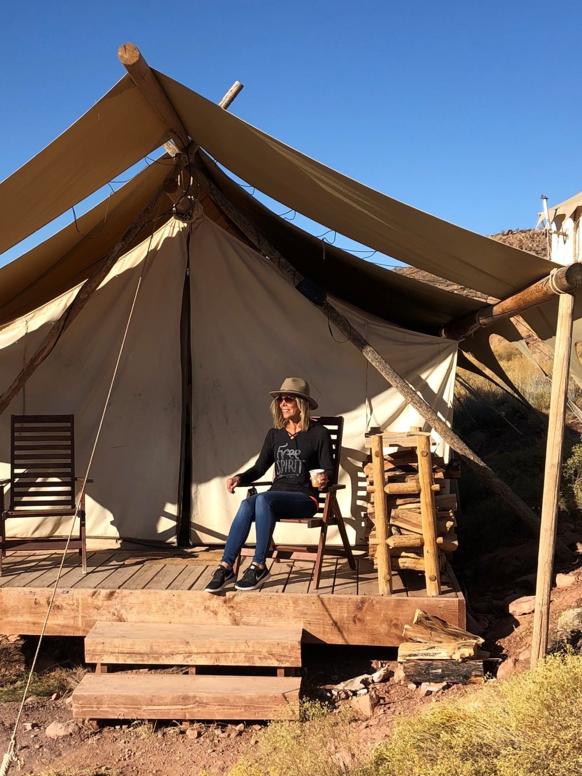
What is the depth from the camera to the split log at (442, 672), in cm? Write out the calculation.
Opposite edges: (403, 671), (484, 671)
Actual size parallel to the image plane ≈ 39.4 cm
Apparent size = 484 - 403 = 81 px
Focal length ≈ 760 px
Distance from the camera = focal length × actual size / apparent size = 760 × 39.4 / 81 = 369.7 cm
